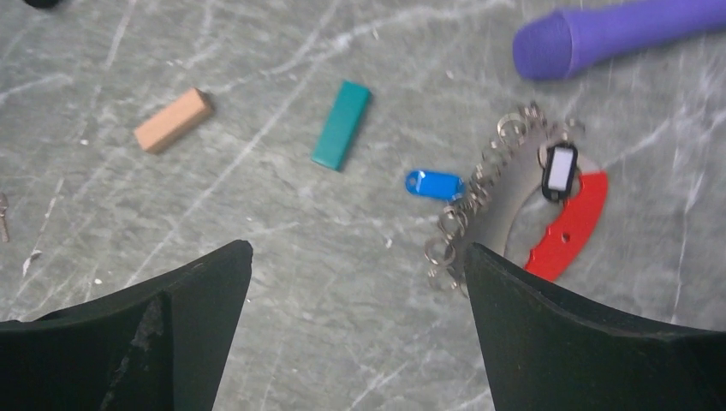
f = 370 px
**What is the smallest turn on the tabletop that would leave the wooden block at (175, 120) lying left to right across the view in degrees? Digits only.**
31

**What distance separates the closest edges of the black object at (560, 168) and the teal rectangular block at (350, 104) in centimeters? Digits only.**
15.1

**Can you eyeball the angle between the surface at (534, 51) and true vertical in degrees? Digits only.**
34

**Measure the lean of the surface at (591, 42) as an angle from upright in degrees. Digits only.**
58

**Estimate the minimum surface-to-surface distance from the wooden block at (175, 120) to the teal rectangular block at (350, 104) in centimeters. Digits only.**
11.0

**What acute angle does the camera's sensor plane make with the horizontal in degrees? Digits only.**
11

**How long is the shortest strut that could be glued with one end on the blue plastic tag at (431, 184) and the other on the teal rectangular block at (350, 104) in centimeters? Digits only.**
5.6

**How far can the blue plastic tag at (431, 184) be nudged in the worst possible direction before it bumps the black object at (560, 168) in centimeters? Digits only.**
6.0

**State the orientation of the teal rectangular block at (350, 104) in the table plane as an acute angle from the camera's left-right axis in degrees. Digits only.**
67

